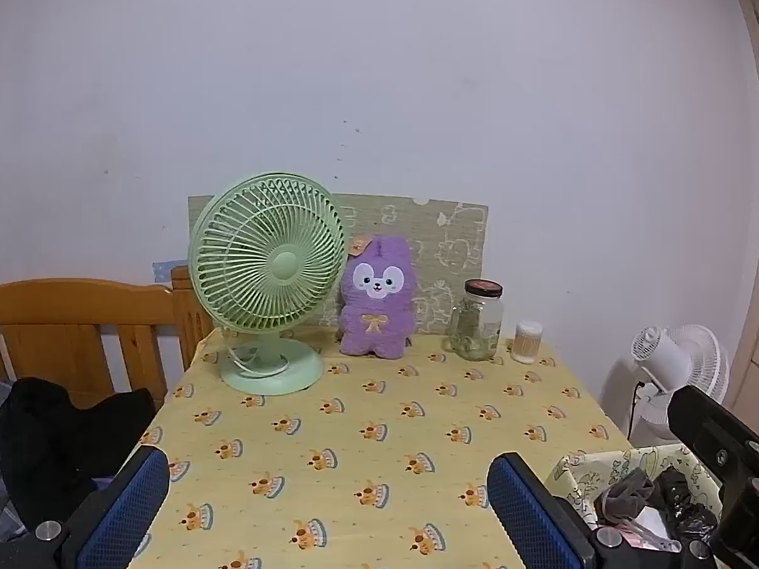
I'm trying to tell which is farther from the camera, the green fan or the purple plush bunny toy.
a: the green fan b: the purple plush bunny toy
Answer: b
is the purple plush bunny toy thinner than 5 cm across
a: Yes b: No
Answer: b
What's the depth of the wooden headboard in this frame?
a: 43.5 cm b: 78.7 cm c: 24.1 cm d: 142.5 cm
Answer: b
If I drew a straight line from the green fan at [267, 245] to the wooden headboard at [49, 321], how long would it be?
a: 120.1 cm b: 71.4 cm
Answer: b
